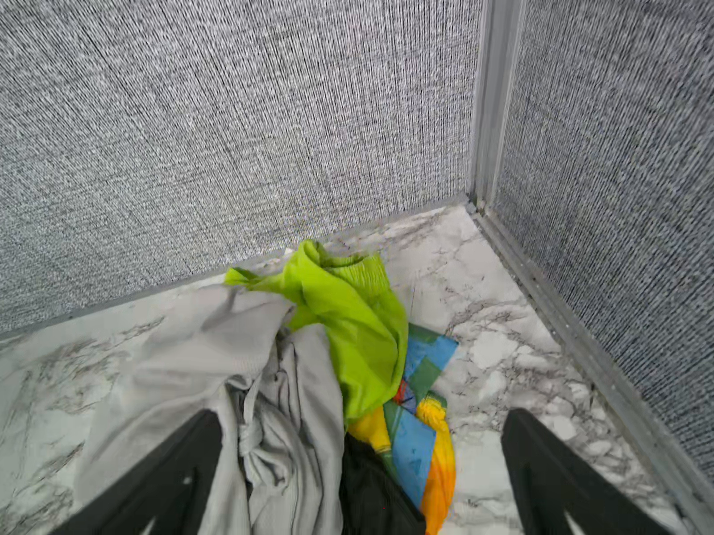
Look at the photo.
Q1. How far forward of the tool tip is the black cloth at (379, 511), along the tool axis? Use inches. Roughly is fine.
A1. Something like 3 in.

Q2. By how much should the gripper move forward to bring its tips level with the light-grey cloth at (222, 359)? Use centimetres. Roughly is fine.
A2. 11 cm along the approach axis.

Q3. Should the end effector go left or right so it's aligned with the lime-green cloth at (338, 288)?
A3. Looks like left.

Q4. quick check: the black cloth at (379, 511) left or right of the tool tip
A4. Right, judging by the image.

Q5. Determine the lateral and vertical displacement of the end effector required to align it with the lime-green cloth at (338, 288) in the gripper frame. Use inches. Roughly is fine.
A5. It's 1 in to the left and 3 in down.

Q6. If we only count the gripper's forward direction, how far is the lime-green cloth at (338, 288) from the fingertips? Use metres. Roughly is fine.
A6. About 0.21 m.

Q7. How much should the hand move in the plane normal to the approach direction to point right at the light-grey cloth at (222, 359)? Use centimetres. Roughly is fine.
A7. The sideways and vertical offset from the gripper's axis to the light-grey cloth at (222, 359) is 11 cm to the left and 8 cm down.

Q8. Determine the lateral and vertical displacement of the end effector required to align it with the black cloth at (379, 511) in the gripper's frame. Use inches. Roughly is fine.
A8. The in-plane displacement from the gripper axis to the black cloth at (379, 511) amounts to 1 in to the right and 8 in down.

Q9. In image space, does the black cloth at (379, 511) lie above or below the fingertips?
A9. The black cloth at (379, 511) appears below the fingertips in the picture.

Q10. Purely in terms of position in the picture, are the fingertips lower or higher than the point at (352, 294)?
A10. The fingertips are lower in the picture.

